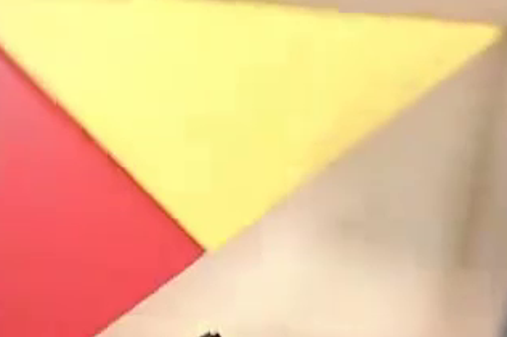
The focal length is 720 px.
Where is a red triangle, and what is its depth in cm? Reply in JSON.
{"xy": [66, 244], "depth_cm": 15.6}
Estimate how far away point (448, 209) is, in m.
0.153
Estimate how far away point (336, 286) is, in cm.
16.2
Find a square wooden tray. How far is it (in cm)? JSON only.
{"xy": [377, 276], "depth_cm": 16.1}
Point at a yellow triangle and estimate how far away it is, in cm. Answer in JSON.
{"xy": [223, 100], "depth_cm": 14.0}
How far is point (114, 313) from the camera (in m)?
0.164
